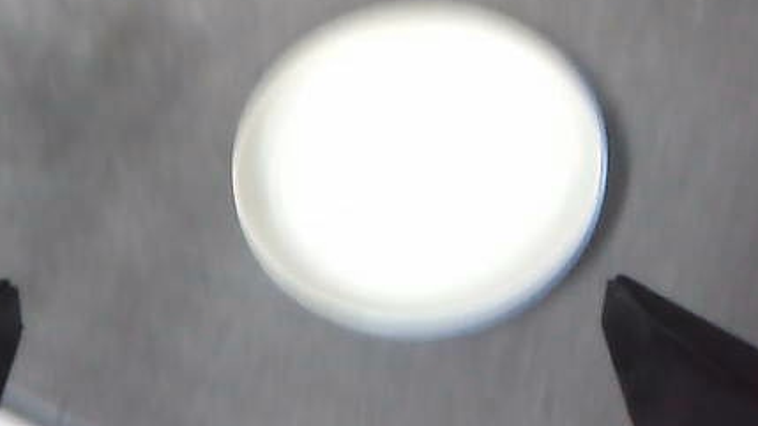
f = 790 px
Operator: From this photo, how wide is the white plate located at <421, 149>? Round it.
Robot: About 0.21 meters across.
